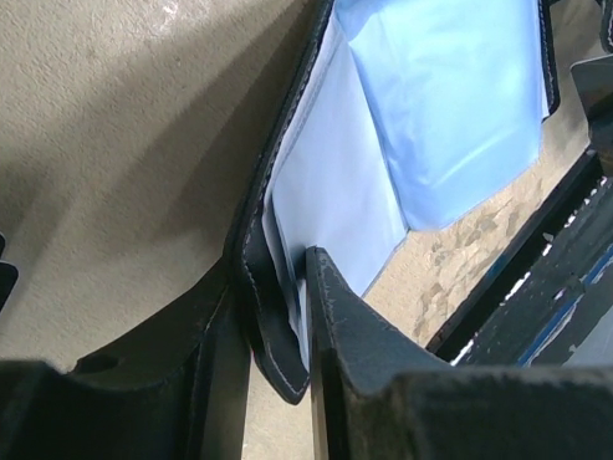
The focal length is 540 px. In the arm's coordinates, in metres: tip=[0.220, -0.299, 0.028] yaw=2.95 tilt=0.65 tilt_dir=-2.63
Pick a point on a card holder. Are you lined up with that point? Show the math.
Card holder: at (378, 167)
Going straight down, the gripper lands at: (249, 222)
Gap right in the picture ≈ 0.040 m
Gap up in the picture ≈ 0.013 m
Picture right, in the arm's axes = (cos(yaw), sin(yaw)) = (cos(2.95), sin(2.95)) = (-0.982, 0.190)
Picture up, in the arm's axes = (-sin(yaw), cos(yaw)) = (-0.190, -0.982)
Move = gap right * picture right + gap up * picture up = 0.040 * (-0.982, 0.190) + 0.013 * (-0.190, -0.982) = (-0.042, -0.005) m
New position = tip + move = (0.220, -0.299) + (-0.042, -0.005) = (0.178, -0.304) m
Distance to move = sqrt((-0.042)^2 + (-0.005)^2) = 0.042 m
Lined up (within 0.02 m)? 0.042 >= 0.02, so no
